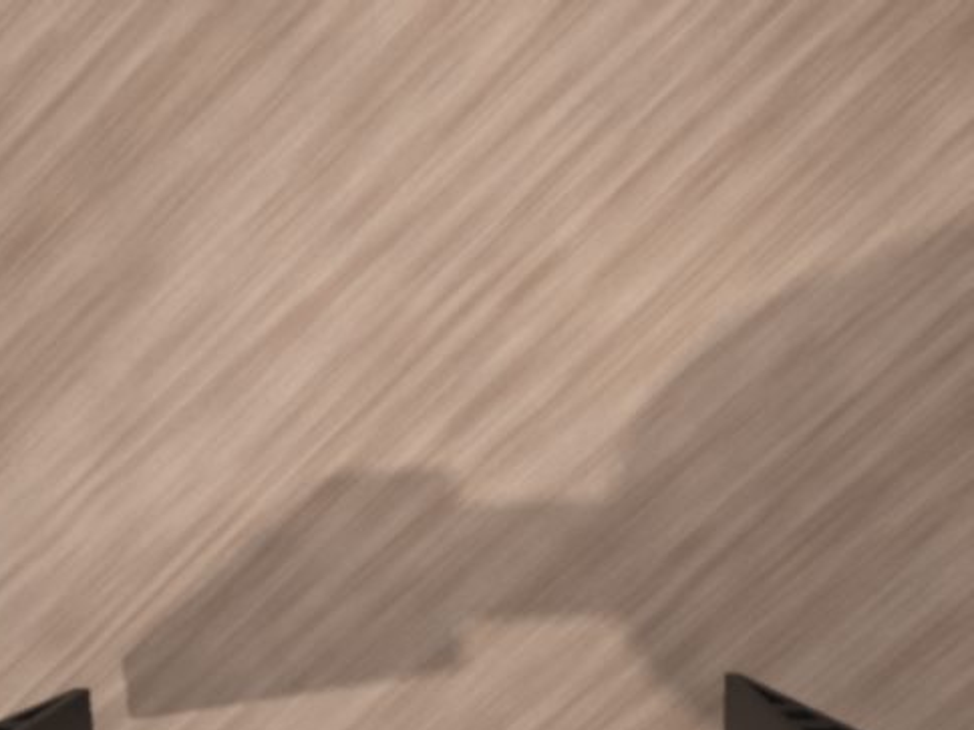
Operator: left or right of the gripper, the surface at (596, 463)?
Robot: Right
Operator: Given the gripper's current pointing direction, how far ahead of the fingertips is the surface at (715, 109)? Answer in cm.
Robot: 0.5cm
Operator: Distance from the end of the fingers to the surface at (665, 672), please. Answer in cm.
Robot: 4.2cm
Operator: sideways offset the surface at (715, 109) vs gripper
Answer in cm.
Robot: Right 4.5cm
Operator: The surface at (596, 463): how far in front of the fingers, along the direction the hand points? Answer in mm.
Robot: 6mm
